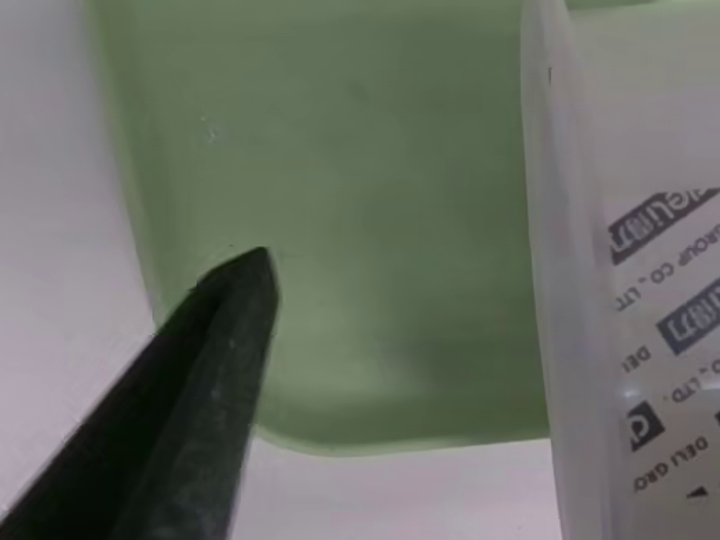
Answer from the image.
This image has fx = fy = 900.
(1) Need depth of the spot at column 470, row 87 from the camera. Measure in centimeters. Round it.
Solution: Around 17 cm.
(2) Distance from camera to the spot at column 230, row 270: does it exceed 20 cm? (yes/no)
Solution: No.
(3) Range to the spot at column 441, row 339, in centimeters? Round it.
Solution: Around 19 cm.
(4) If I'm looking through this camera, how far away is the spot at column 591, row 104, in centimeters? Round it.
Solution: Around 9 cm.
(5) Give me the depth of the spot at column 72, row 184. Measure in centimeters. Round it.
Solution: Around 18 cm.
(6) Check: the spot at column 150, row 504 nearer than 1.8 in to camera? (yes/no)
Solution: No.
